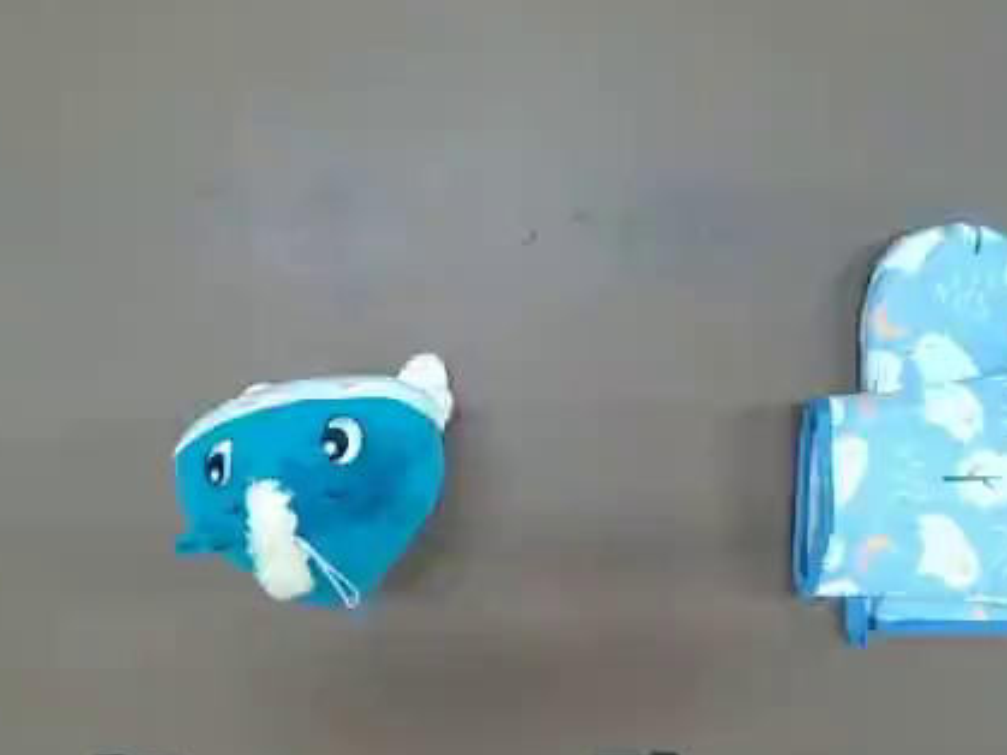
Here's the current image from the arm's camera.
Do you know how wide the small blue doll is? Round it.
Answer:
14 cm
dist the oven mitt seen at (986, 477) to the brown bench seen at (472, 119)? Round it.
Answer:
39 cm
